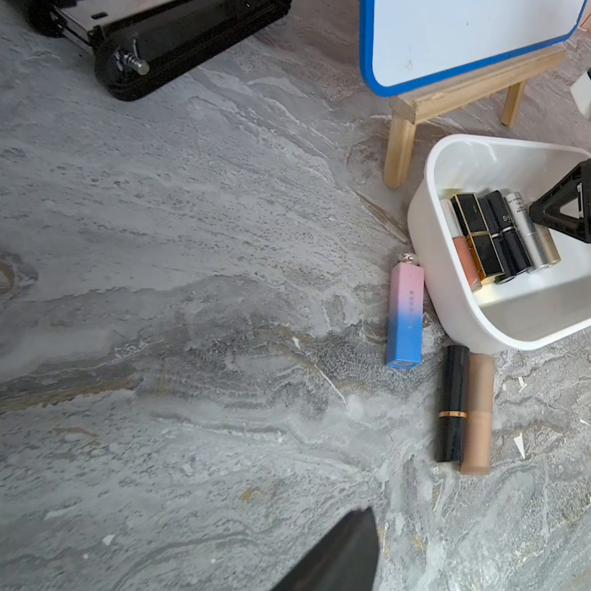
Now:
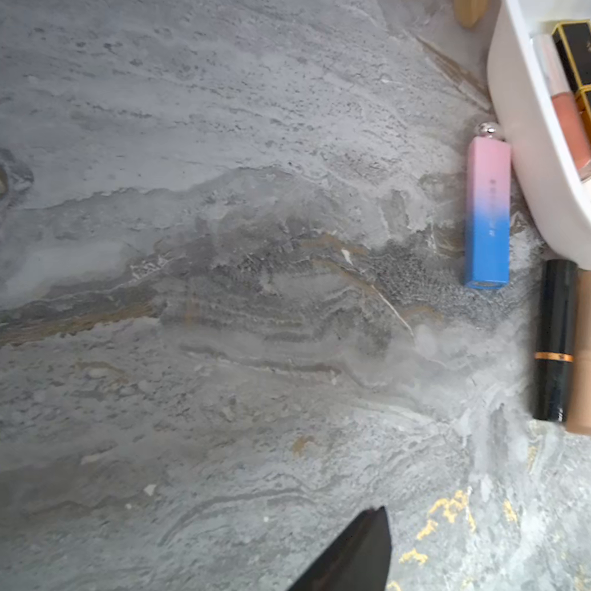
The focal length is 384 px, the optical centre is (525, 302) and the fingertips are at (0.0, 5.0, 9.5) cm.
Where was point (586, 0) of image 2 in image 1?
[473, 180]
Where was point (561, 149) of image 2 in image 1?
[459, 271]
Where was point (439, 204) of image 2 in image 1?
[368, 306]
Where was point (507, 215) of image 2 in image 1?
[421, 315]
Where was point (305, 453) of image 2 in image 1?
[252, 500]
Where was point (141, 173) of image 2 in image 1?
[133, 276]
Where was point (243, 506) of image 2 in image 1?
[194, 550]
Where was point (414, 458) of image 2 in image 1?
[342, 501]
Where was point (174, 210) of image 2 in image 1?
[157, 305]
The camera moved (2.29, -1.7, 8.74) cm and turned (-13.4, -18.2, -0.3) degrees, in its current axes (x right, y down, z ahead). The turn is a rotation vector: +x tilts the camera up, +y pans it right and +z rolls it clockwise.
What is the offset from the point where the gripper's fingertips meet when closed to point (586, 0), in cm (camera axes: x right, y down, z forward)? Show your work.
Same point in image 1: (473, 180)
Lens distortion: small, but non-square pixels can throw off triangulation
Depth by eye ~ 21.4 cm
Right of the camera ~ 3.4 cm
Down from the camera ~ -15.8 cm
Offset = (right, down, depth) - fingertips = (3.4, -15.8, 21.4) - (0.0, 5.0, 9.5) = (3.4, -20.8, 11.9) cm
Is that point where the fingertips would close? no
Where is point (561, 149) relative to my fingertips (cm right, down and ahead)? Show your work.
Same point in image 1: (459, 271)
Lens distortion: small, but non-square pixels can throw off triangulation
Depth by eye ~ 15.1 cm
Right of the camera ~ 1.4 cm
Down from the camera ~ -5.7 cm
Offset = (right, down, depth) - fingertips = (1.4, -5.7, 15.1) - (0.0, 5.0, 9.5) = (1.4, -10.7, 5.6) cm
Is that point where the fingertips would close? no
